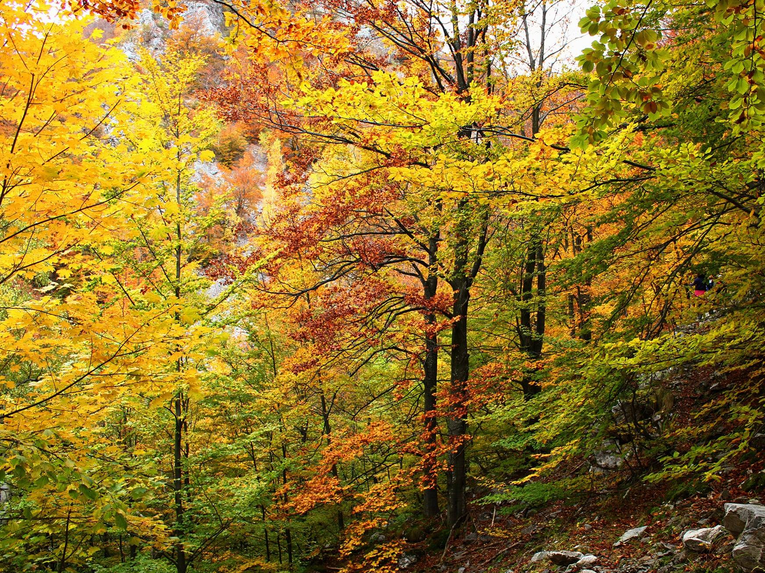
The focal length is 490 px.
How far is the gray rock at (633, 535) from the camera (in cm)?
528.5
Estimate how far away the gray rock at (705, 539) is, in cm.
410.2
